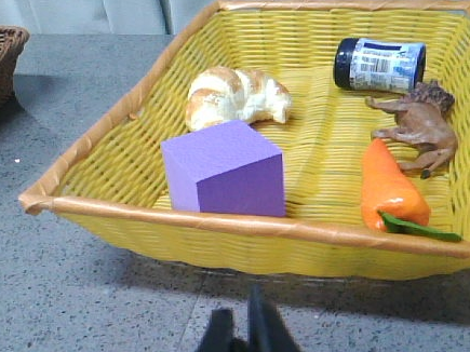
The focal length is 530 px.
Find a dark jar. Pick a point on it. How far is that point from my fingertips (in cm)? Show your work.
Where the fingertips would meet: pixel (248, 348), depth ≈ 11.7 cm
Dark jar: pixel (379, 64), depth ≈ 49.3 cm
Forward = object depth - fingertip depth = 49.3 - 11.7 = 37.6 cm
Right of the fingertips ≈ 13.0 cm
Down from the fingertips ≈ -15.9 cm
Total distance = √(forward² + right² + down²) = √(37.6² + 13.0² + (-15.9)²) = 42.8 cm
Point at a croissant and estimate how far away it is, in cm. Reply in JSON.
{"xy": [233, 97], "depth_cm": 46.0}
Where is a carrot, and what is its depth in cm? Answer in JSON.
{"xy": [390, 185], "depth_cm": 33.0}
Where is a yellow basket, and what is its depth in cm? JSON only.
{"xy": [293, 231], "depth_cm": 26.9}
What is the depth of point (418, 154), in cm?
42.4
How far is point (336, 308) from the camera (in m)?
0.322
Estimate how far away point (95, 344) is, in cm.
31.3
